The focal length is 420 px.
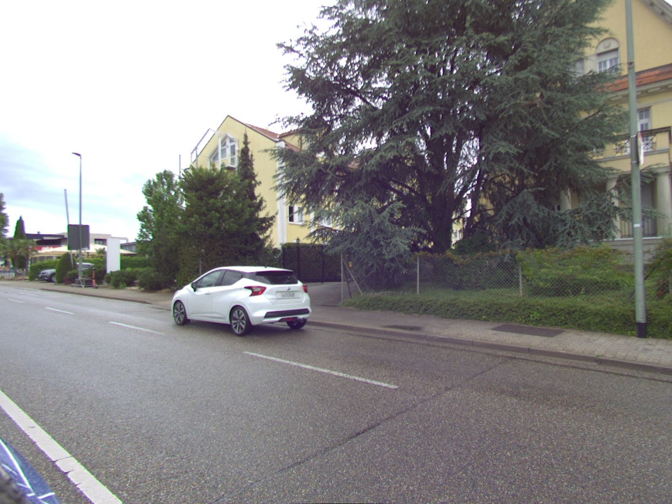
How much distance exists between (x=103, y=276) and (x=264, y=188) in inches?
547

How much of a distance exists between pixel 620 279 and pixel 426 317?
4555 millimetres

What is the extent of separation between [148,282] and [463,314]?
17.0 m

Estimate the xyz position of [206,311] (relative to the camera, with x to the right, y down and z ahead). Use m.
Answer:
(-2.91, 1.29, 9.47)

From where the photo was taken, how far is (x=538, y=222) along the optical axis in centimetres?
1257

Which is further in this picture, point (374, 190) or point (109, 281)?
point (109, 281)

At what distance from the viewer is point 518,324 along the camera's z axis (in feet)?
29.9

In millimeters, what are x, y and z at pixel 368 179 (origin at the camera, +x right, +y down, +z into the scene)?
(1048, -2246, 13267)

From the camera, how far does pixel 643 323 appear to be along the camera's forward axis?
762 centimetres

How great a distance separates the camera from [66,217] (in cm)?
3215

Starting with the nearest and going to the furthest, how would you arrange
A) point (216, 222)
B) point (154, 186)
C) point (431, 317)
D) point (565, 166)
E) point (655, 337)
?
point (655, 337) < point (431, 317) < point (565, 166) < point (216, 222) < point (154, 186)

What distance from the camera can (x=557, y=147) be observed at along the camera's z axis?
1149cm

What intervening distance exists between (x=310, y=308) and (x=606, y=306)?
230 inches

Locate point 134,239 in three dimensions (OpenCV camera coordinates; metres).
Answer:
(-21.62, -1.28, 45.36)

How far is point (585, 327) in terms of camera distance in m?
8.32

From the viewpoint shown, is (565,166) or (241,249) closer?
(565,166)

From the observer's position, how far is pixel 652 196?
18647mm

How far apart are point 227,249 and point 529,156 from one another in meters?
13.5

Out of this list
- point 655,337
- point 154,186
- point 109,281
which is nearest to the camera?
point 655,337

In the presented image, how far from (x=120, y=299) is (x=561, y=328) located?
17604 mm

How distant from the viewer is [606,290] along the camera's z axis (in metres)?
9.84

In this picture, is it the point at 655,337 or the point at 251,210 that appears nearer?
the point at 655,337

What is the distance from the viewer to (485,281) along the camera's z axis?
40.8ft
